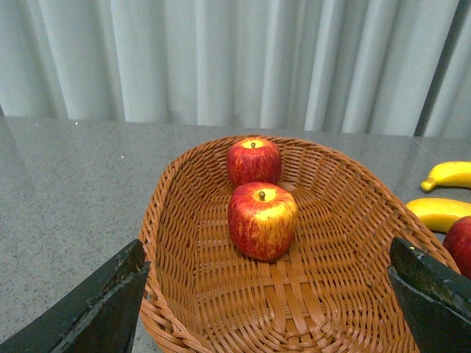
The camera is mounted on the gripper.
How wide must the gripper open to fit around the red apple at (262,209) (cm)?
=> 6.5 centimetres
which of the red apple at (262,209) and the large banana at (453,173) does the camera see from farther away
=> The large banana
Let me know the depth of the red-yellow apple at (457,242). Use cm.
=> 27.2 centimetres
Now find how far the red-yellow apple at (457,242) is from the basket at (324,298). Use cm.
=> 13.9 centimetres
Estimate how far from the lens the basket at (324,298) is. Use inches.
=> 9.9 inches
